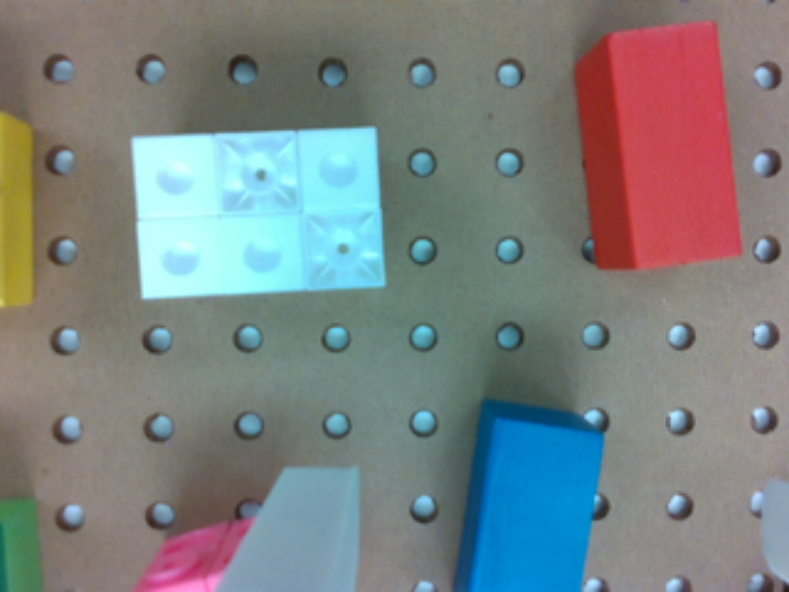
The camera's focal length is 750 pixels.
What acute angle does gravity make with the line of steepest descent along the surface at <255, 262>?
Around 85°
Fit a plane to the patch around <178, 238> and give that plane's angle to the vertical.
Around 87°
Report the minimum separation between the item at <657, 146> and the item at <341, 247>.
Around 2.4 inches
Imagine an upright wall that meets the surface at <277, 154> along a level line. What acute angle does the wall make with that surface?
Around 85°
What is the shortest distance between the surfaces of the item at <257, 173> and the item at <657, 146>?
Around 3.1 inches
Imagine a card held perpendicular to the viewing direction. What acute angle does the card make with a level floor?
Around 4°
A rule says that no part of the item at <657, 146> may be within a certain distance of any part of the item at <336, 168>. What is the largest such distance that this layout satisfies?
Around 2.4 inches
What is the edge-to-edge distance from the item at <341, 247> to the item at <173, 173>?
Around 0.8 inches
